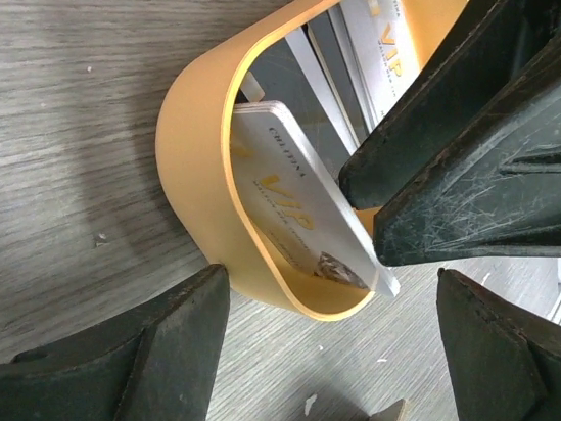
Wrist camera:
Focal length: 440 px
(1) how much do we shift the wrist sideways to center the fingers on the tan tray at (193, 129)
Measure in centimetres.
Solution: From here, 3.7 centimetres to the left.
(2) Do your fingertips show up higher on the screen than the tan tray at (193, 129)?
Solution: No.
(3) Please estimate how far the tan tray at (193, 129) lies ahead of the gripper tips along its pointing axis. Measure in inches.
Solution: 0.6 inches.
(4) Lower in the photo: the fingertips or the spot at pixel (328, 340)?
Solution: The spot at pixel (328, 340) is lower in the photo.
